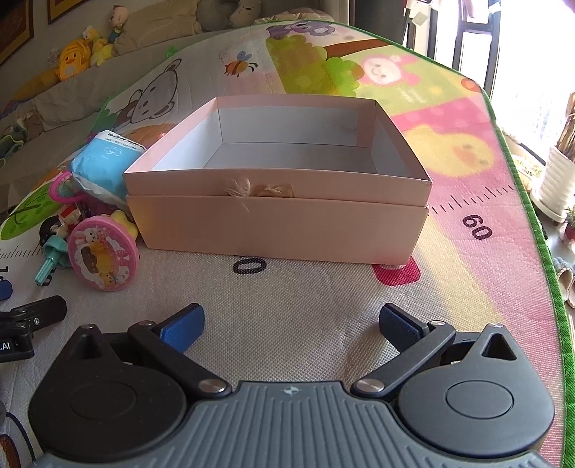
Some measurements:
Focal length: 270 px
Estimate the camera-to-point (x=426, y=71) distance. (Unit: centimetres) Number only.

36.8

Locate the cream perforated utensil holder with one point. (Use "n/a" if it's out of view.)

n/a

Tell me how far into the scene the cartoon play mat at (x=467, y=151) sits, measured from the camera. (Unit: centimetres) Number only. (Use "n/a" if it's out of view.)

27.2

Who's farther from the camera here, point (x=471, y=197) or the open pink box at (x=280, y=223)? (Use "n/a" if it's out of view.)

point (x=471, y=197)

